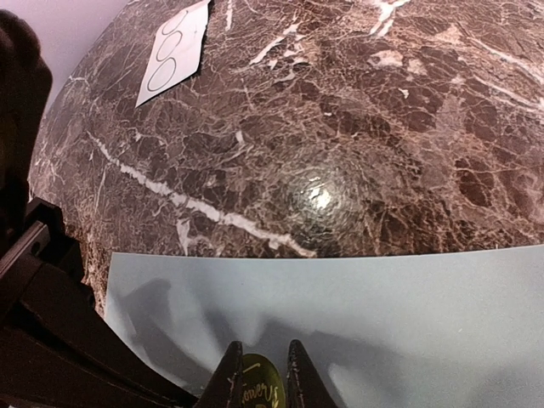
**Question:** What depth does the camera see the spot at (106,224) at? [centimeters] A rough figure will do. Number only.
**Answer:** 18

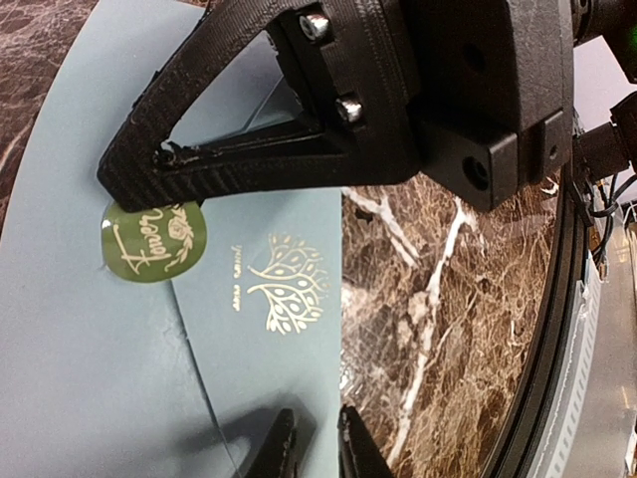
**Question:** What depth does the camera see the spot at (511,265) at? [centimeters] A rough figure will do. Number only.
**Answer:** 18

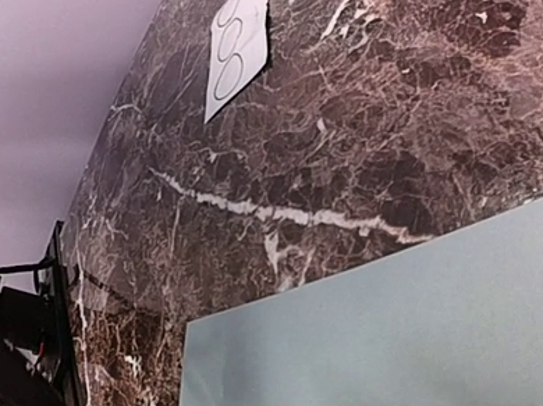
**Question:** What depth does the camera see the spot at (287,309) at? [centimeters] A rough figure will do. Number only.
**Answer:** 18

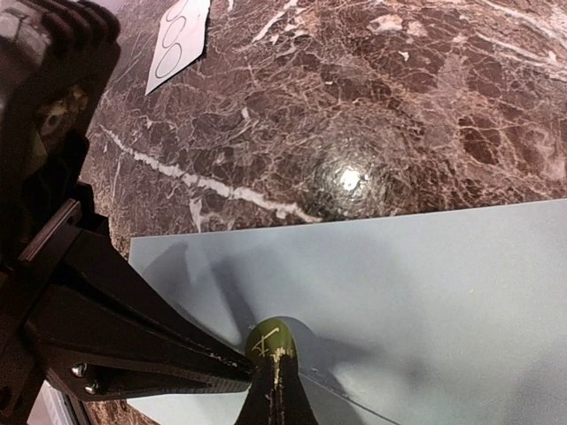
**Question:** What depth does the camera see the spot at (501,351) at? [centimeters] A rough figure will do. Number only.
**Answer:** 7

